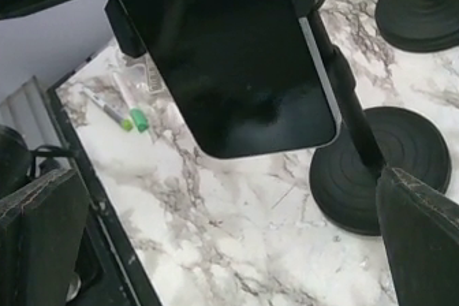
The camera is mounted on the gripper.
What depth does the camera see the black metal phone stand at (x=440, y=2) at? (Unit: m) Use a full sentence.
The camera is separated from the black metal phone stand at (x=440, y=2) by 0.489 meters.
so is the black metal phone stand at (x=440, y=2) left of the tool tip or what
No.
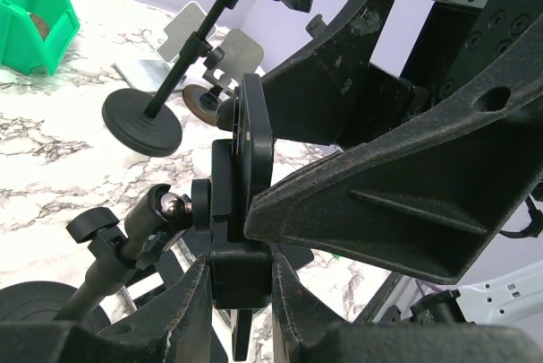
What depth does the camera see the green bin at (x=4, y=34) at? (Unit: m) Use a full sentence.
The camera is separated from the green bin by 0.364 meters.
so is the green bin left of the tool tip or what
Yes.
